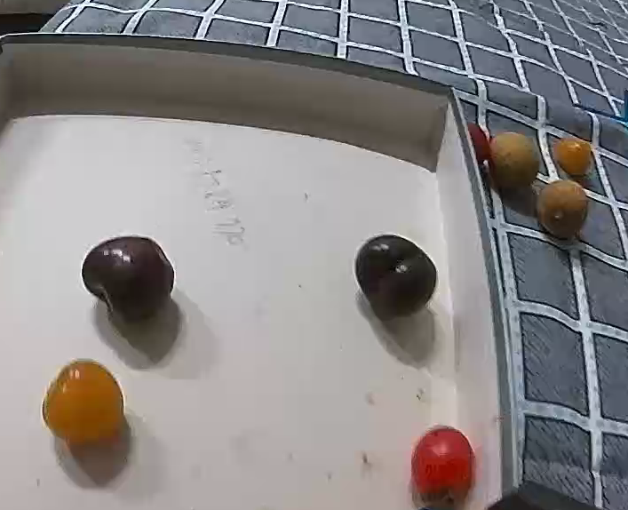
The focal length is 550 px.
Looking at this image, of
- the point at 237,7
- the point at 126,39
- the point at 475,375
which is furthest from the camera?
the point at 237,7

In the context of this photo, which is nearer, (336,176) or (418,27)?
(336,176)

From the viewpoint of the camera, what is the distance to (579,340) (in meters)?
0.210

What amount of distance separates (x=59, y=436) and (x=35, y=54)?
0.178 m

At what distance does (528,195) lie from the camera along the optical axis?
257 millimetres

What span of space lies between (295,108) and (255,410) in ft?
0.459

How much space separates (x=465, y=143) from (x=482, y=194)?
2.8 centimetres

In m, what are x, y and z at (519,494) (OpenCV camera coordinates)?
(0.034, 0.035, 0.077)

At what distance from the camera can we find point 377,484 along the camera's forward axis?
0.155 metres

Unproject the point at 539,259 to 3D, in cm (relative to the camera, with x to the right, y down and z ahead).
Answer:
(10.1, -0.1, 23.0)

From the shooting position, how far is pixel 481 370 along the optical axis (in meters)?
0.166

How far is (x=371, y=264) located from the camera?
18.4cm

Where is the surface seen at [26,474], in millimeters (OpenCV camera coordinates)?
(-82, 63, 134)

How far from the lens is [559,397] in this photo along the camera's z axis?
189 mm

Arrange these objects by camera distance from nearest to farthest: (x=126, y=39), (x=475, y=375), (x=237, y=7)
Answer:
1. (x=475, y=375)
2. (x=126, y=39)
3. (x=237, y=7)

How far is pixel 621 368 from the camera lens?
0.205 meters

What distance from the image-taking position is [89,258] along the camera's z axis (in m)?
0.160

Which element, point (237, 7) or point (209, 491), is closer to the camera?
point (209, 491)

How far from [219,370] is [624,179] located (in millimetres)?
264

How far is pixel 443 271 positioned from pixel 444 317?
2.1 cm

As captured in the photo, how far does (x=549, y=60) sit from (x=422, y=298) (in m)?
0.272

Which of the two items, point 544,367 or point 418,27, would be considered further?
point 418,27

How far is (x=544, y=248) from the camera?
0.235 metres
